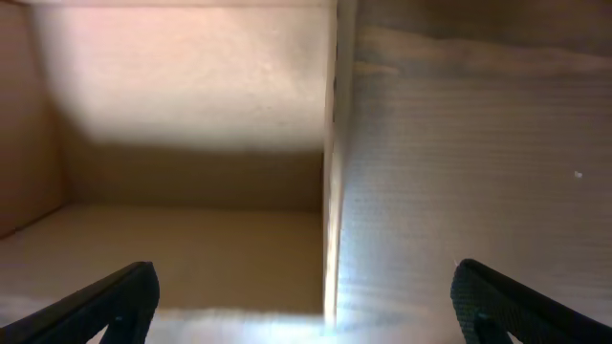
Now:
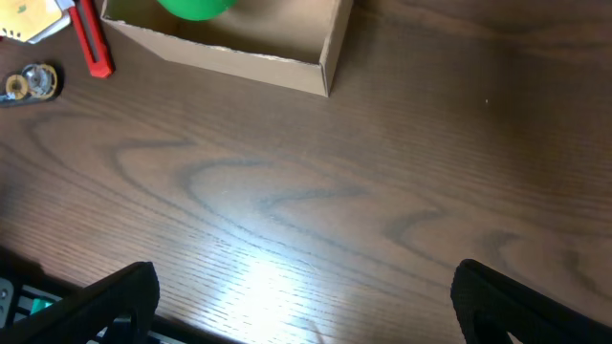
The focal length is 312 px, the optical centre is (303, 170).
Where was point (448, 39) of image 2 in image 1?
[508, 86]
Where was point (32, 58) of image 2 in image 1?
out of view
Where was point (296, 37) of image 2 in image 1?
[257, 131]
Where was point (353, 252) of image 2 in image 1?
out of view
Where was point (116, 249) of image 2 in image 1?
out of view
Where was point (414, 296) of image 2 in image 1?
out of view
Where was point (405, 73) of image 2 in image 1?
[442, 153]
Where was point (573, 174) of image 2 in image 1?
out of view
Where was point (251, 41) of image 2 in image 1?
[188, 150]
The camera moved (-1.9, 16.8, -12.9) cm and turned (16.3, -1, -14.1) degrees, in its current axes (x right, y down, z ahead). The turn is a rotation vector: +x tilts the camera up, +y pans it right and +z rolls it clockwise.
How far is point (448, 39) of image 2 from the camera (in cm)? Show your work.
Same point in image 1: (508, 86)
Lens distortion: small
With the camera's turn undone = (508, 86) rotated by (-16.3, 1, 14.1) degrees = (517, 228)
Shift in y = 228 - 39 = 189 px
Pixels from centre = 228 - 170 = 58 px
Depth = (focal length · move down - pixels from centre · move ahead) / shift = (312 · 16.8 - 58 · (-12.9)) / 189 = (5241.6 - (-748.2)) / 189 = 5989.8 / 189 = 31.7 cm
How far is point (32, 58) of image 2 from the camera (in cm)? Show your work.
Same point in image 1: out of view, so can't triangulate
Depth by eye ≈ 36.5 cm
